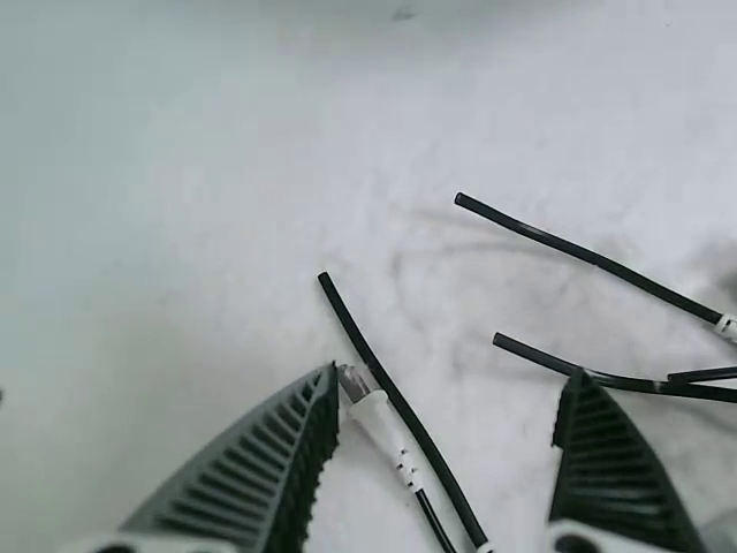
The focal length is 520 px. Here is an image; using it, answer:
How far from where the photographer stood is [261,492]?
0.086 metres

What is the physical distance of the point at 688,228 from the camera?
240 mm

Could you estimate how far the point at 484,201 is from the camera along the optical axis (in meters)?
0.259

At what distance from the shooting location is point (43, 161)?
0.983 feet

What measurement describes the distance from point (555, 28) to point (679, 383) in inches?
8.91

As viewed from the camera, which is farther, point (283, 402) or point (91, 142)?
point (91, 142)

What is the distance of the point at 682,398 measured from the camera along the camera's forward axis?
20.3 cm

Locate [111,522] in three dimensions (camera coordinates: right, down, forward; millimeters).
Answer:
(-98, 93, 199)

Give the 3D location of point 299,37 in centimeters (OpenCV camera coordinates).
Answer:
(-4.5, -15.6, 33.8)

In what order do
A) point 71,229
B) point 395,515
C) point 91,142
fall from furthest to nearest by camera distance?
1. point 91,142
2. point 71,229
3. point 395,515

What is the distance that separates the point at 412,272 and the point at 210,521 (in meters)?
0.172

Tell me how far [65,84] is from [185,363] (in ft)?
0.733

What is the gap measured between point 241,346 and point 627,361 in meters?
0.162

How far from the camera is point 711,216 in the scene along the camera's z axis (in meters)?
0.242

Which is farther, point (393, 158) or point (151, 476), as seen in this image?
point (393, 158)

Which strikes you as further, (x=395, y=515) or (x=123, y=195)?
(x=123, y=195)

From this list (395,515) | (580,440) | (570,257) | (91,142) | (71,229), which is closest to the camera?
(580,440)

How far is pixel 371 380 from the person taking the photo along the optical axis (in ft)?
0.713

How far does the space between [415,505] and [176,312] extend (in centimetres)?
13.6

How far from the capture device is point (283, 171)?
0.919 feet

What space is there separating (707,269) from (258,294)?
201 millimetres

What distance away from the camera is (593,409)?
0.340 feet

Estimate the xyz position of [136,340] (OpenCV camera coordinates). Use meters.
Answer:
(-0.106, 0.028, 0.237)
